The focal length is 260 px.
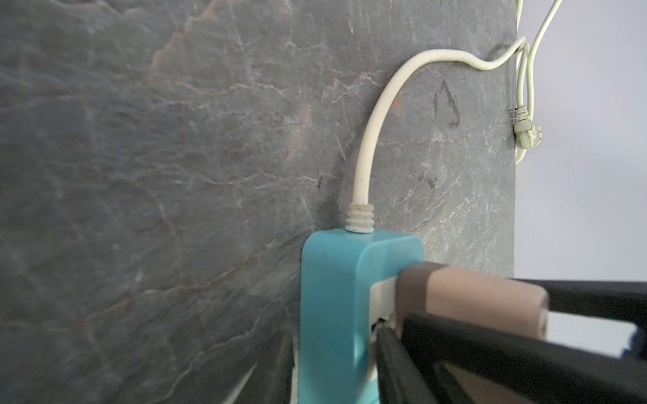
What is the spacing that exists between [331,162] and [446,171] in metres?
0.126

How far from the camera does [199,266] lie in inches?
3.30

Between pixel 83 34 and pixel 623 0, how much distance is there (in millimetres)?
557

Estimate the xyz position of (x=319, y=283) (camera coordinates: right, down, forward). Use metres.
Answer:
(-0.001, 0.030, 0.101)

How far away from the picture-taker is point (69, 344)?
65mm

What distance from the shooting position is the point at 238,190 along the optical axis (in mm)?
91

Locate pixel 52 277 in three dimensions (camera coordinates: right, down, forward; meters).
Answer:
(-0.064, 0.017, 0.063)

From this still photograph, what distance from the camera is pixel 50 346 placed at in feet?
0.206

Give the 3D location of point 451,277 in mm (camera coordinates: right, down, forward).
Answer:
(46, 25, 92)

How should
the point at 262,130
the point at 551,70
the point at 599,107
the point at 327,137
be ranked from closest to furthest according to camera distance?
the point at 262,130, the point at 327,137, the point at 599,107, the point at 551,70

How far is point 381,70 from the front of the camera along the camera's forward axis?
0.473 ft

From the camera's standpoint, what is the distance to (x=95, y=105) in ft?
0.217

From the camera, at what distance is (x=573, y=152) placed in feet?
1.155

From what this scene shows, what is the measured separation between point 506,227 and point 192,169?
0.388 m

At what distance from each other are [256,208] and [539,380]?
0.296 ft

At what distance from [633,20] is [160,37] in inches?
21.03

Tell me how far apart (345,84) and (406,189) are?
74 millimetres

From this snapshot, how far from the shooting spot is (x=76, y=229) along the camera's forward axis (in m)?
0.065

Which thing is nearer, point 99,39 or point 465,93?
point 99,39

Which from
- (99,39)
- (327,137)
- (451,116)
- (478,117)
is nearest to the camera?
(99,39)

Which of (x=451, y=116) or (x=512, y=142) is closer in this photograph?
(x=451, y=116)

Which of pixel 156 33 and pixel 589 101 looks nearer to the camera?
pixel 156 33

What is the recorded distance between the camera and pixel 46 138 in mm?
61
